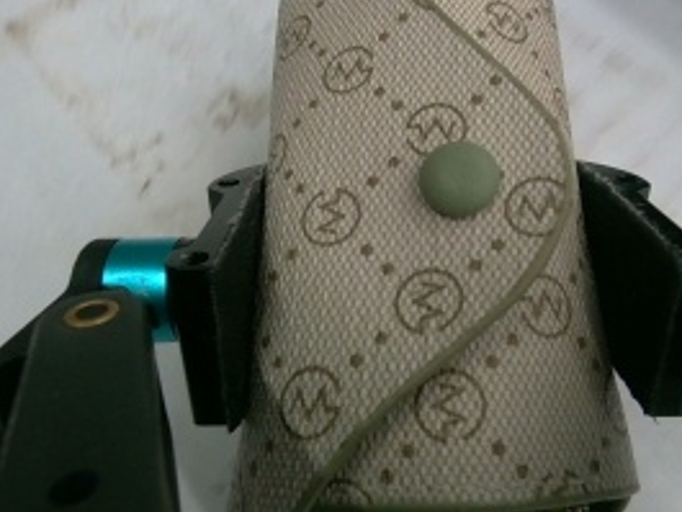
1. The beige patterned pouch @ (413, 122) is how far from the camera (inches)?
Its depth is about 3.4 inches.
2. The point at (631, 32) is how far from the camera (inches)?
Its depth is about 5.9 inches.
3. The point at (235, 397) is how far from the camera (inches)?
Its depth is about 3.2 inches.
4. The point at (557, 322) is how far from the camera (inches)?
Its depth is about 3.0 inches.
